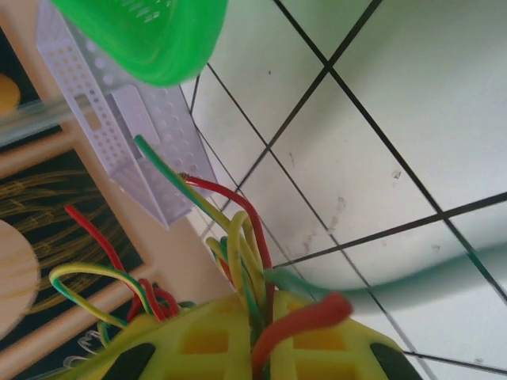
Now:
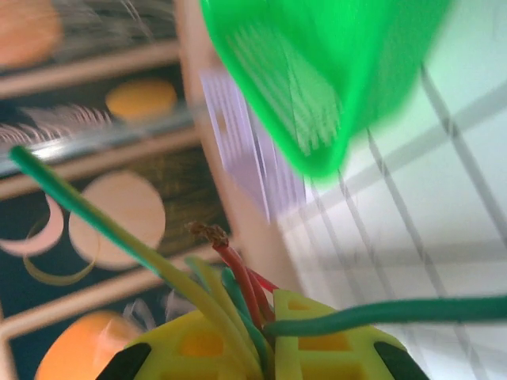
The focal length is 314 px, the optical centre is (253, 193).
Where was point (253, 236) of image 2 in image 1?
[171, 256]
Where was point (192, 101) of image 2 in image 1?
[49, 98]
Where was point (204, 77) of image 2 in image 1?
[44, 49]
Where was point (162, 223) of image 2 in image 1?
[33, 273]
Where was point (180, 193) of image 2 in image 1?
[55, 223]
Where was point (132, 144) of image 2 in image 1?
out of view
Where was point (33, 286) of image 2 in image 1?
out of view
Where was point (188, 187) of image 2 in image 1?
[67, 212]
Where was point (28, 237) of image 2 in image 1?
out of view
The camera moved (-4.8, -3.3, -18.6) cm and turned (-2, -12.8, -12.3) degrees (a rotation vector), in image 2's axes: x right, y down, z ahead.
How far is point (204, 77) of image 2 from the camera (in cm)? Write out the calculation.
Match in image 1: (44, 49)
Lens distortion: small
With the camera's turn undone = (44, 49) rotated by (2, 12.8, 12.3) degrees = (162, 20)
Parallax in y = 20 - 77 = -57 px
Pixels from centre = 20 - 193 = -173 px
Depth = (focal length * move down - pixels from centre * move ahead) / parallax = (314 * (-3.3) - (-173) * (-18.6)) / (-57) = (-1036.2 - 3217.8) / (-57) = -4254 / (-57) = 74.6 cm
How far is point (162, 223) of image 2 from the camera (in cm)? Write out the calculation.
Match in image 1: (33, 273)
Lens distortion: small
With the camera's turn undone = (33, 273) rotated by (2, 12.8, 12.3) degrees = (116, 217)
Parallax in x = 116 - 162 = -46 px
Pixels from centre = 116 - 253 = -137 px
Depth = (focal length * move right - pixels from centre * move ahead) / parallax = (314 * (-4.8) - (-137) * (-18.6)) / (-46) = (-1507.2 - 2548.2) / (-46) = -4055.4 / (-46) = 88.2 cm
